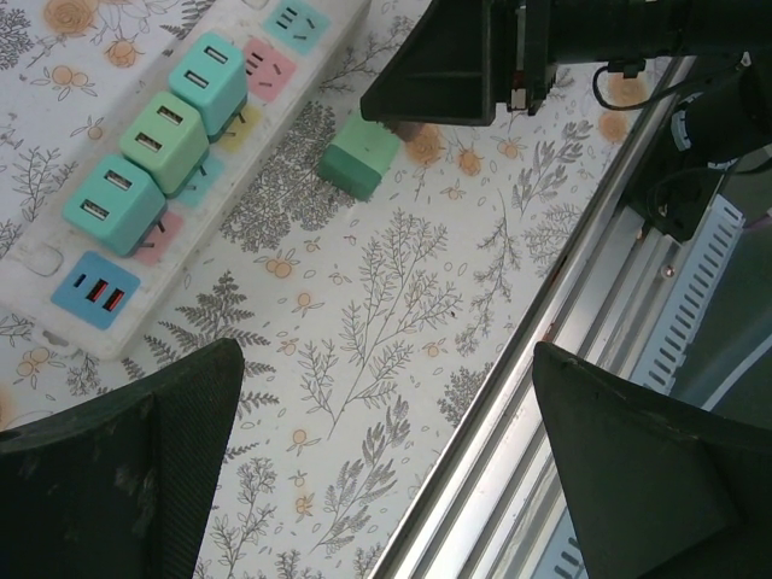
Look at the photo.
Query: What's the distance from the claw tips to the aluminium rail at 579,302? Use a full sentence.
Result: Distance from the claw tips to the aluminium rail at 579,302 is estimated at 27.0 cm.
